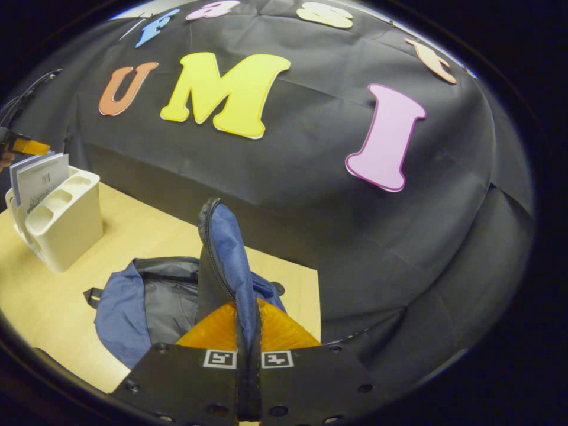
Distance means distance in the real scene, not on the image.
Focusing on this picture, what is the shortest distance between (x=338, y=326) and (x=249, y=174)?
71.0 cm

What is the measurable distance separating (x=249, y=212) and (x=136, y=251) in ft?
1.15

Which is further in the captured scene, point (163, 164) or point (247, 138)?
point (163, 164)

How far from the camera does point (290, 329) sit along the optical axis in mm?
91

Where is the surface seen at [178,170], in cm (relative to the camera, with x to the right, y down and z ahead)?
(-31.0, -15.5, 51.7)

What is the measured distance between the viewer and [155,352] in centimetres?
4.7

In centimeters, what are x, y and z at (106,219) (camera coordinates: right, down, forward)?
(-58.6, 0.7, 44.6)

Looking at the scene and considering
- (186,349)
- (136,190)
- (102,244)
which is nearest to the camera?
(186,349)

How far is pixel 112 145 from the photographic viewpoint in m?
0.49

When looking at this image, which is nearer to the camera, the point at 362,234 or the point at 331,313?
the point at 362,234

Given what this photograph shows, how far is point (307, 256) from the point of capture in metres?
0.59

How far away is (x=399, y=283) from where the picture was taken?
50.9 centimetres

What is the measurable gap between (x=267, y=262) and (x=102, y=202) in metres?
0.69

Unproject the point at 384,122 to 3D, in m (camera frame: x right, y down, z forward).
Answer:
(0.249, -0.244, 0.366)

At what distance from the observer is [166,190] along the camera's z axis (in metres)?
0.56

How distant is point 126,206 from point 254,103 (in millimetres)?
604

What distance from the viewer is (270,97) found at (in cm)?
40.1

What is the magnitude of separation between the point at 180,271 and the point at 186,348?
0.39 m

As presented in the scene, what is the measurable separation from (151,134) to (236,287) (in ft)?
2.08

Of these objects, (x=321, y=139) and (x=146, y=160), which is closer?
(x=321, y=139)

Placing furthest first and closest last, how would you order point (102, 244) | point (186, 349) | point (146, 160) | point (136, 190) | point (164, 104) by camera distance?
point (136, 190), point (146, 160), point (164, 104), point (102, 244), point (186, 349)

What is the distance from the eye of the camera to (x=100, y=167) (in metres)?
0.55

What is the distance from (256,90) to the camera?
0.40 meters
